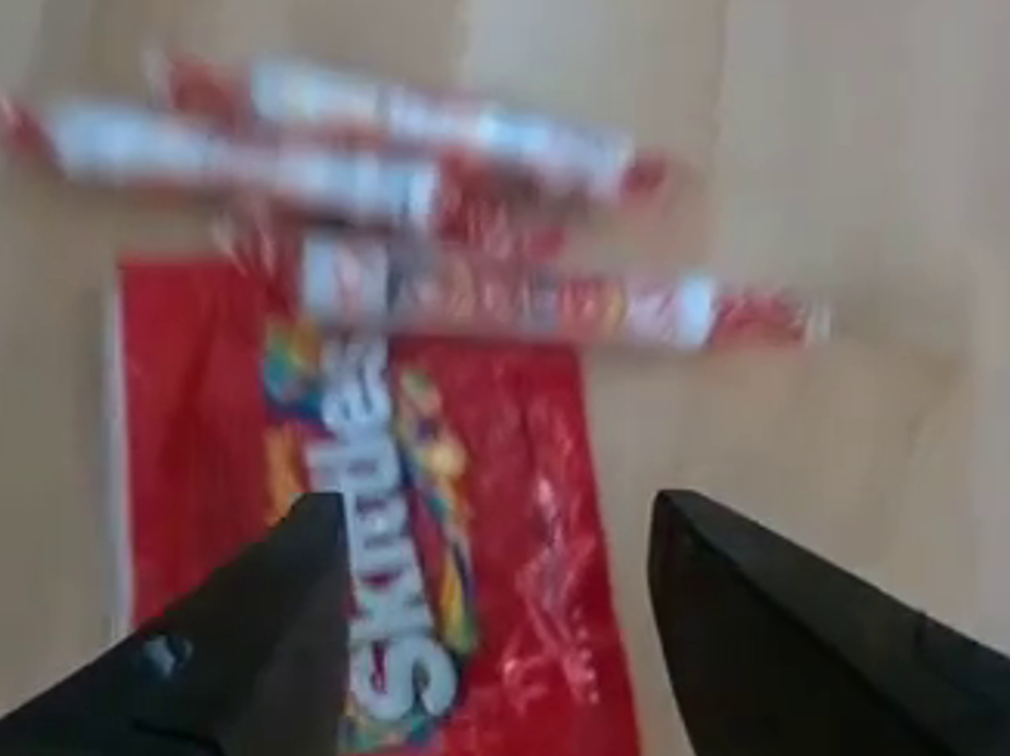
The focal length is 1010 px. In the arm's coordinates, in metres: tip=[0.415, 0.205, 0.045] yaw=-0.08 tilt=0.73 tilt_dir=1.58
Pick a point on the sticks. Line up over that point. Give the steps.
Sticks: pixel (391, 168)
Going straight down, the gripper lands at: (524, 600)
Error right in the image ≈ -0.019 m
Error up in the image ≈ 0.067 m
Image right, in the arm's axes = (cos(yaw), sin(yaw)) = (cos(-0.08), sin(-0.08)) = (0.997, -0.080)
Image up, in the arm's axes = (-sin(yaw), cos(yaw)) = (0.080, 0.997)
Move = error right × image right + error up × image up = -0.019 × (0.997, -0.080) + 0.067 × (0.080, 0.997) = (-0.014, 0.068) m
New position = tip + move = (0.415, 0.205) + (-0.014, 0.068) = (0.401, 0.273) m
Length of the move = √((-0.014)² + 0.068²) = 0.069 m
Lined up already (within 0.02 m)? 0.069 ≥ 0.02, so no
